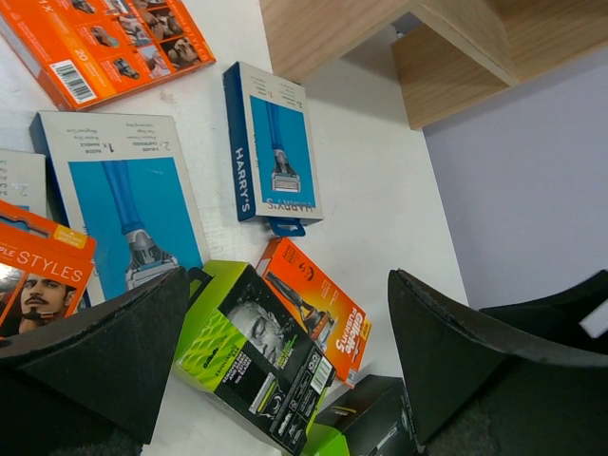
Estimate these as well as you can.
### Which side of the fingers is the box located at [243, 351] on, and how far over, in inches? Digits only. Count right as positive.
-1.7

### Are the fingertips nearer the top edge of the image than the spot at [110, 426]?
yes

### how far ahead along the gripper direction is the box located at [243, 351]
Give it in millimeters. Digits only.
35

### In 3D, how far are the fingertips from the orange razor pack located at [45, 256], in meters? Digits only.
0.185

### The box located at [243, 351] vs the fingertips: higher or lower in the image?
lower

